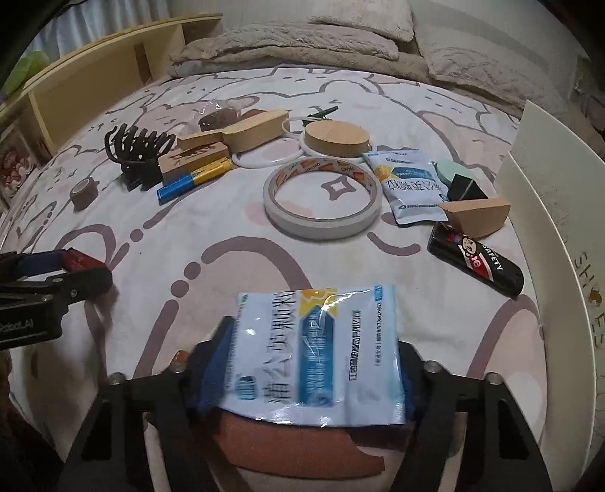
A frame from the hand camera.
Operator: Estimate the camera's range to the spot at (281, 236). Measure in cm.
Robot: 15.0cm
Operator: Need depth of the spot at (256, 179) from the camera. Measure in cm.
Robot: 19.0cm
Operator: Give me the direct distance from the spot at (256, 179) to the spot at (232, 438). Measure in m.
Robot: 0.186m
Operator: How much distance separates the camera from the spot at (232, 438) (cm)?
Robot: 7.8cm
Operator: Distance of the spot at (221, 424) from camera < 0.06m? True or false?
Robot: false
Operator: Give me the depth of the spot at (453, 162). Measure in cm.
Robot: 18.9cm
